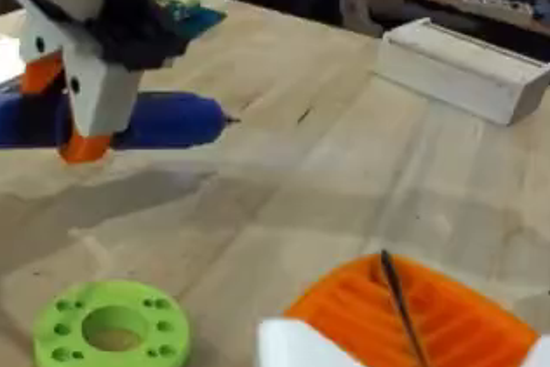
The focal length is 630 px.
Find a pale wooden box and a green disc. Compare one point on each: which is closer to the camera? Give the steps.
Pale wooden box: pixel (446, 65), depth ~ 74.3 cm
Green disc: pixel (114, 326), depth ~ 38.0 cm
Depths: 38.0 < 74.3
Closer: green disc
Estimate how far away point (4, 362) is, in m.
0.354
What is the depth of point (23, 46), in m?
0.394
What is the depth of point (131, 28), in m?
0.365
